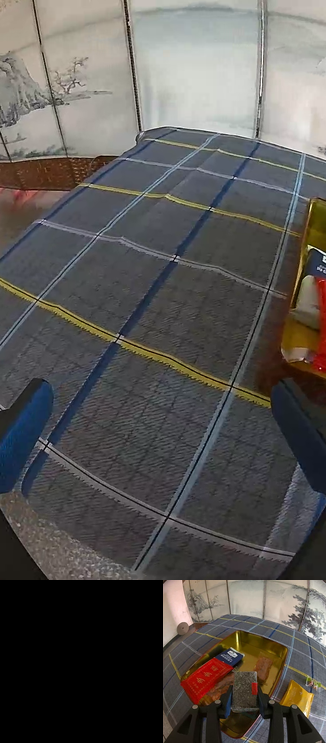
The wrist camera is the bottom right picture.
Checking: how far is the gold pouch at (296, 696) from my camera right now? No need to be exact.
Answer:
Approximately 13 centimetres.
From the camera's viewpoint, is the red packet at (205, 679) closer in than pixel (256, 642)? True or false?
Answer:
True.
How far back from the lens is pixel (185, 666)? No need to be exact.
Answer:
Approximately 22 centimetres.
Between the orange-brown packet at (263, 667) and the gold tin at (272, 644), what's closest to the camera?
Answer:
The orange-brown packet.
Camera-wise, pixel (232, 608) or the grey speckled snack block at (245, 686), which is closer?
Answer:
The grey speckled snack block at (245, 686).
